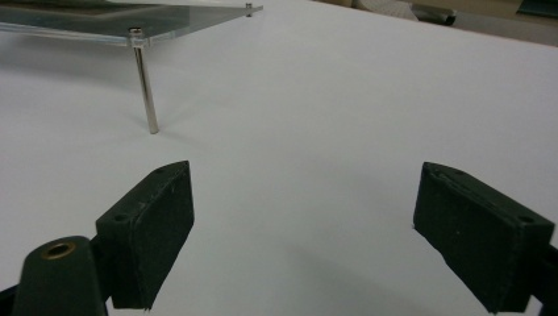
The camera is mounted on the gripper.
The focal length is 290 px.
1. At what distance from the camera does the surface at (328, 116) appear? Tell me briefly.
8.7 in, roughly.
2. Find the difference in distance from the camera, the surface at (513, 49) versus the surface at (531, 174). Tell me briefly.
It's 4.6 in farther away.
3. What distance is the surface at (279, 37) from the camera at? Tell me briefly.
The camera is 12.4 in from the surface at (279, 37).
